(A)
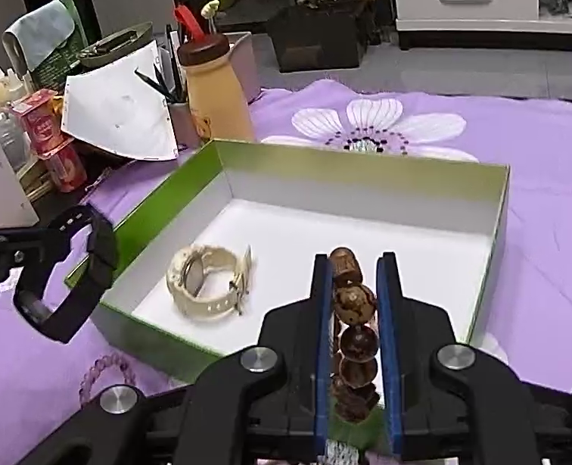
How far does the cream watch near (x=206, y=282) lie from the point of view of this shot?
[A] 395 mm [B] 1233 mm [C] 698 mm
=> [A] 395 mm
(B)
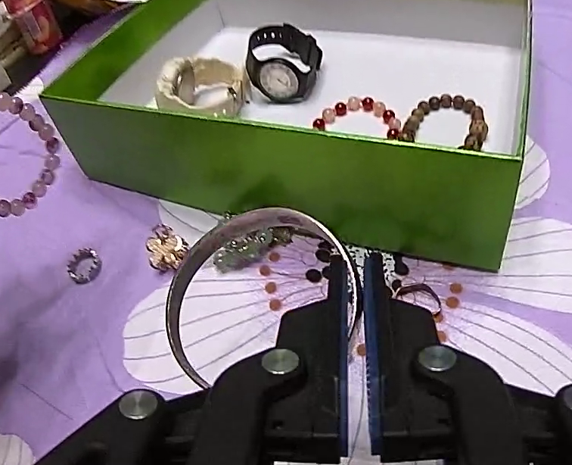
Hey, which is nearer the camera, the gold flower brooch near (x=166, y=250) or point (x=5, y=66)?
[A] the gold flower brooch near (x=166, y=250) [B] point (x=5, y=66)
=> [A] the gold flower brooch near (x=166, y=250)
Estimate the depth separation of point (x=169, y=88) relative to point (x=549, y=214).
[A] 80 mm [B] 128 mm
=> [A] 80 mm
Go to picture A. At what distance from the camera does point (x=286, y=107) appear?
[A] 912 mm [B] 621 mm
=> [B] 621 mm
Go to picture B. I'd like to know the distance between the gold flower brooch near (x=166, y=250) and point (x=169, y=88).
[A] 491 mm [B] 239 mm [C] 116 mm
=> [C] 116 mm
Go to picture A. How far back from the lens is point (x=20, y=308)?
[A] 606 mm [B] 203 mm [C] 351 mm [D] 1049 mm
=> [B] 203 mm
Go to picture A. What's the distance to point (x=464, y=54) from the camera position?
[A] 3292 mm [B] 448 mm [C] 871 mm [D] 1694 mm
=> [D] 1694 mm
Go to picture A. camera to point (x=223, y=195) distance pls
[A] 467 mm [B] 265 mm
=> [A] 467 mm
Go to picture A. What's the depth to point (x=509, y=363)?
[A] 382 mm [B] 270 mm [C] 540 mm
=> [B] 270 mm
